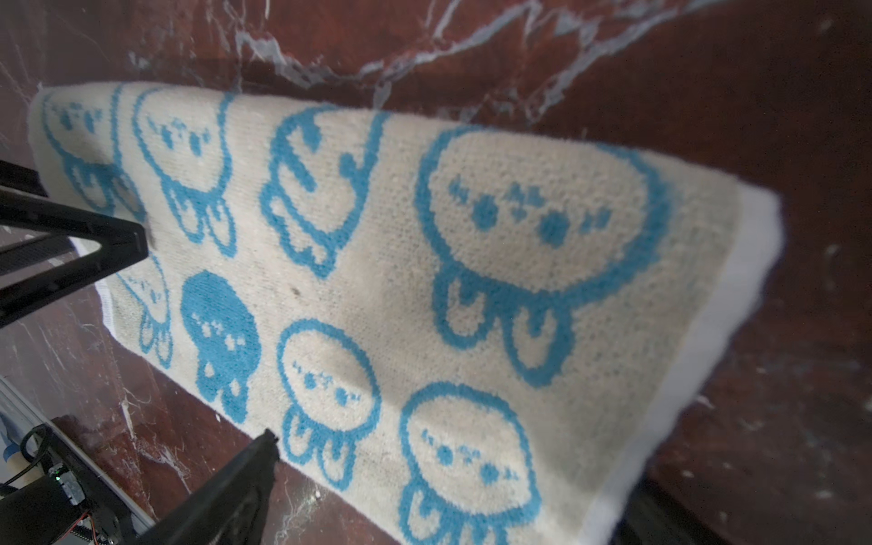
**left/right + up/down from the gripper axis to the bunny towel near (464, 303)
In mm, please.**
right 12 millimetres, up 43 millimetres

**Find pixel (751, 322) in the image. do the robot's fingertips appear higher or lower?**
lower

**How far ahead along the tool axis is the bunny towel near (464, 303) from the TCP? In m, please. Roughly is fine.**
about 0.01 metres

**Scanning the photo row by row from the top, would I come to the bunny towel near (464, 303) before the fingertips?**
yes

